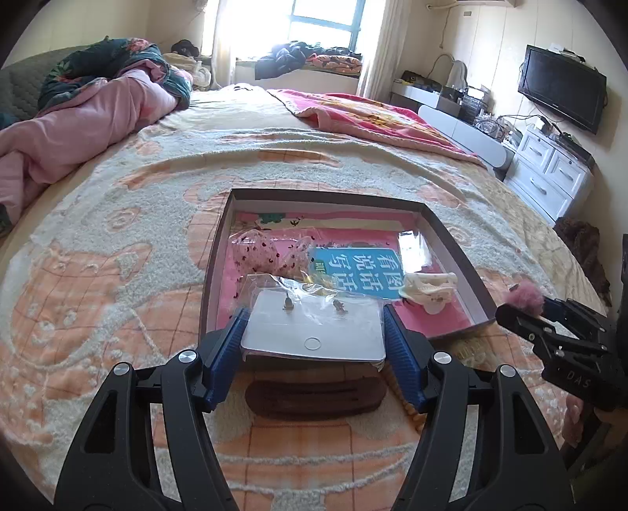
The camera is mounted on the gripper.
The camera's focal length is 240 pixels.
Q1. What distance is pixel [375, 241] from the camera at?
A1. 32.4 cm

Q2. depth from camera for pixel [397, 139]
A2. 69.6 cm

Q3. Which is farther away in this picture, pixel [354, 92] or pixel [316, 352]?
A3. Pixel [354, 92]

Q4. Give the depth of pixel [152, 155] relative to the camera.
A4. 45.3 cm

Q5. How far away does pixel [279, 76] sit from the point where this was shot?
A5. 208.7 cm

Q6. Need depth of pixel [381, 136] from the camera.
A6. 67.7 cm

